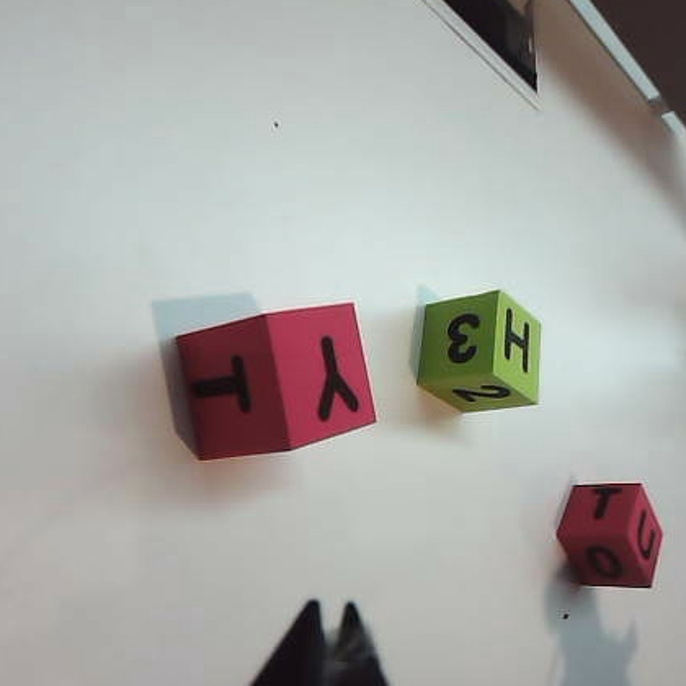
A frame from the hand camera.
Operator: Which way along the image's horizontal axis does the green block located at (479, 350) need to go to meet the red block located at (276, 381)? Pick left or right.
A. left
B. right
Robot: A
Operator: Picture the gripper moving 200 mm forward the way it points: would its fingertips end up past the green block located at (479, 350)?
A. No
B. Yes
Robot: A
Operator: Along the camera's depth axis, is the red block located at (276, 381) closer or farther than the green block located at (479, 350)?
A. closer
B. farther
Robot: A
